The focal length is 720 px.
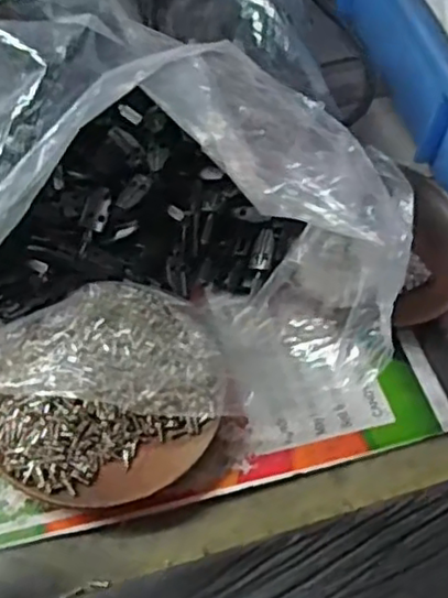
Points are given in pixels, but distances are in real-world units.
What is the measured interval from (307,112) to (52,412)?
167mm

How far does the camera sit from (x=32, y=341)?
33.5 centimetres

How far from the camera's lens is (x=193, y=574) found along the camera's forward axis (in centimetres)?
29.7

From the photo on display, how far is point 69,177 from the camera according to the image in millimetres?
369

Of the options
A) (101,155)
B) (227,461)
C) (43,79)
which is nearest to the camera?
(43,79)

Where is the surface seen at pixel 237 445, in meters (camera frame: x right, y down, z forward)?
(0.006, 0.070, 0.339)

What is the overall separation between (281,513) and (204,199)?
169 mm

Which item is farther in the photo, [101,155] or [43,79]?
[101,155]

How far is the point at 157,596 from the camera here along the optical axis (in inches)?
11.37

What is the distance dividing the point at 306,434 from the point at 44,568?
13.4 cm

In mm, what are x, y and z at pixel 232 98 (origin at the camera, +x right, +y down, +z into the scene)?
(4, -83, 301)

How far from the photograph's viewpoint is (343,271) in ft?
1.150

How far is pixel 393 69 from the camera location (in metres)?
0.464

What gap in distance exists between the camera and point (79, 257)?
0.368 meters

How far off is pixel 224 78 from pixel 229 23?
10.4cm

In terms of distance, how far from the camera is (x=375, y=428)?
1.150 ft

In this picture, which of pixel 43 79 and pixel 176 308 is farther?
pixel 176 308

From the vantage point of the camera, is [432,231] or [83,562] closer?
[83,562]

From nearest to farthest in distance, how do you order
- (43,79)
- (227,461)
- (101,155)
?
(43,79), (227,461), (101,155)

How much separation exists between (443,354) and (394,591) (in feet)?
0.430

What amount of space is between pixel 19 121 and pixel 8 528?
173mm

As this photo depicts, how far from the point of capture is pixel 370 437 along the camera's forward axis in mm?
348

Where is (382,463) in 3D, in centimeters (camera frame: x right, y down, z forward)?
(7.6, 7.9, 34.0)
